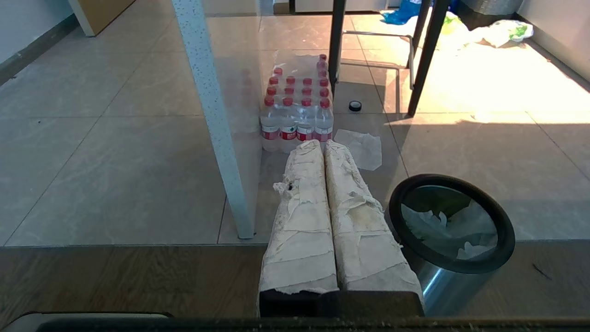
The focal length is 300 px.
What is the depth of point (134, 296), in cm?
75.4
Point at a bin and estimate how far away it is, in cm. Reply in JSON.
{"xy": [453, 273], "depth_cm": 46.6}
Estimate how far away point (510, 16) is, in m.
1.942
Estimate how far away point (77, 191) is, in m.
0.994
